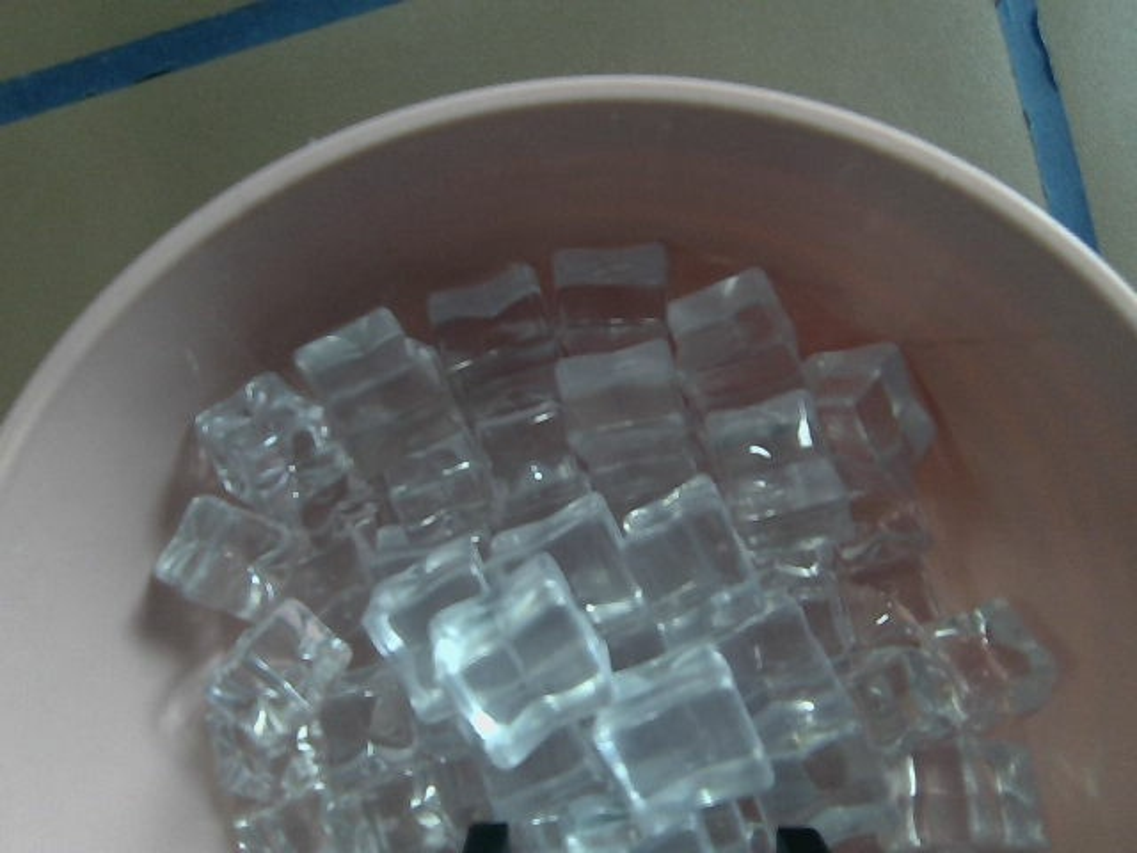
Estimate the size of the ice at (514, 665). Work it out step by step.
Actual span: about 2.8 cm
Edges: (454, 703), (588, 621)
Apparent span = sqrt((588 - 454)^2 + (703 - 621)^2) = 157 px
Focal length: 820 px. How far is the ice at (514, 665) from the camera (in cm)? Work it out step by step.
Distance from the camera = focal length * actual span / apparent span = 820 * 2.8 / 157 = 14.6 cm
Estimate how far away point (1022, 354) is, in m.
0.133
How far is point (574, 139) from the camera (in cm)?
12.0
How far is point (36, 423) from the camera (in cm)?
11.4
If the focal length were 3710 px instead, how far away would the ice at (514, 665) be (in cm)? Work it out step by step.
Distance from the camera = focal length * actual span / apparent span = 3710 * 2.8 / 157 = 66.2 cm
